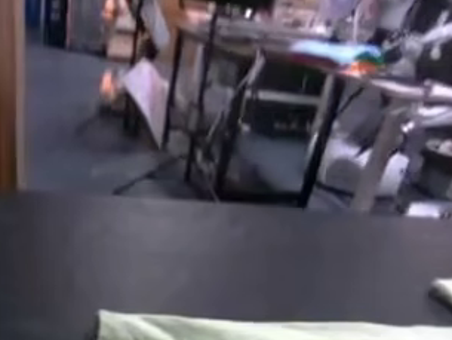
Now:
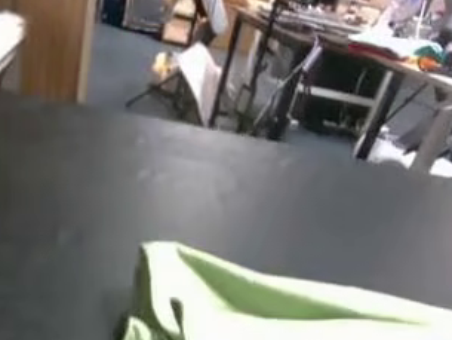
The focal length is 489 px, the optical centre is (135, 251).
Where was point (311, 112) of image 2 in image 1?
[261, 115]
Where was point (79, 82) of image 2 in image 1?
[17, 137]
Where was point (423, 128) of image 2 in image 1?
[372, 124]
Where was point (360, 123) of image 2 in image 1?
[310, 122]
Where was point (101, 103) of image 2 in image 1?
[51, 130]
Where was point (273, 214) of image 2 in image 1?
[232, 313]
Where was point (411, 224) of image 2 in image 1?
[381, 295]
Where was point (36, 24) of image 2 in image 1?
out of view
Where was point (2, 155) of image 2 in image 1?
out of view
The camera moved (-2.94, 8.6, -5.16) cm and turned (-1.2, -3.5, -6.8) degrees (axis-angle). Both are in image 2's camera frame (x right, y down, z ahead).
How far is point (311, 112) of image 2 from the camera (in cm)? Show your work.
Match in image 1: (261, 115)
Lens distortion: small
Without the rotation = (261, 115) rotated by (1.2, 3.5, 6.8) degrees = (311, 119)
Parallax in y = 119 − 112 = 7 px, too small to triangulate
Estimated depth ≈ 384.3 cm
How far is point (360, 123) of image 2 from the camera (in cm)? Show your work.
Match in image 1: (310, 122)
Lens distortion: small
Without the rotation = (310, 122) rotated by (1.2, 3.5, 6.8) degrees = (361, 132)
Parallax in y = 132 − 123 = 9 px, too small to triangulate
Estimated depth ≈ 389.7 cm
